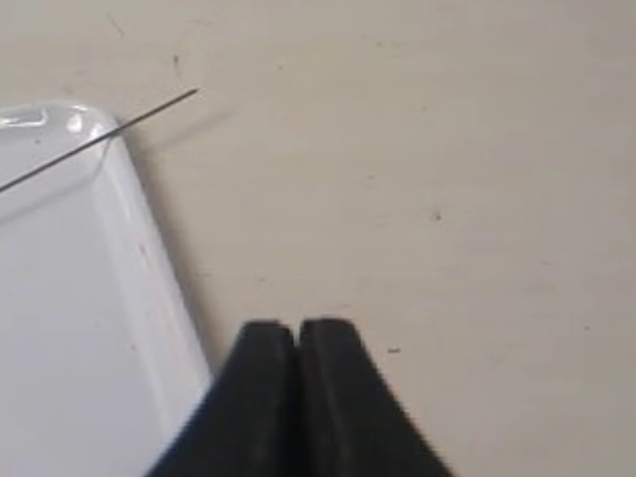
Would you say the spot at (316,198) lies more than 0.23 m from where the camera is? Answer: Yes
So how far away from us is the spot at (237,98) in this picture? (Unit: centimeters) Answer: Estimated at 49.8 cm.
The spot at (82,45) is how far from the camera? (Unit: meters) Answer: 0.545 m.
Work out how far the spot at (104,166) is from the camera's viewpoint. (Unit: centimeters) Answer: The spot at (104,166) sits about 45.0 cm away.
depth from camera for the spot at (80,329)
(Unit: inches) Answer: Maybe 14.9 in.
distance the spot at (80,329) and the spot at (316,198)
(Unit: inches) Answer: Somewhere around 4.6 in.
